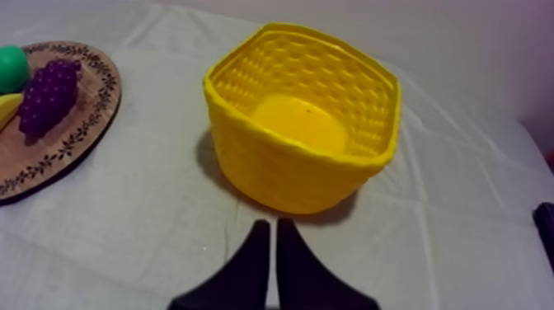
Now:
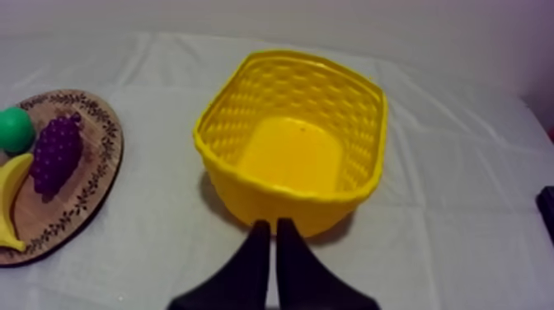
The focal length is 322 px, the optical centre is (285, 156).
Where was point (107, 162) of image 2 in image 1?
[101, 112]
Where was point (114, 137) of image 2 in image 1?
[112, 89]
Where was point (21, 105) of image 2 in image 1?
[21, 49]
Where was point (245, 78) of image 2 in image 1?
[258, 47]
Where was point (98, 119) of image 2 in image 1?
[98, 72]
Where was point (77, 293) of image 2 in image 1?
[44, 244]
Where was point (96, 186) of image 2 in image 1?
[85, 134]
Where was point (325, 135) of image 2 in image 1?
[330, 120]
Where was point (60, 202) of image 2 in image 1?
[44, 146]
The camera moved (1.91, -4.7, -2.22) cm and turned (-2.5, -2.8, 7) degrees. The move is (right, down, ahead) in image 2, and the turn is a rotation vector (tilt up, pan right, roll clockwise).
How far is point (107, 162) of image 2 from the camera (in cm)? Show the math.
Match in image 1: (101, 112)
Lens distortion: too large to triangulate
Depth ~ 35.7 cm
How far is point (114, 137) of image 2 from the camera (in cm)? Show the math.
Match in image 1: (112, 89)
Lens distortion: too large to triangulate
Depth ~ 38.3 cm
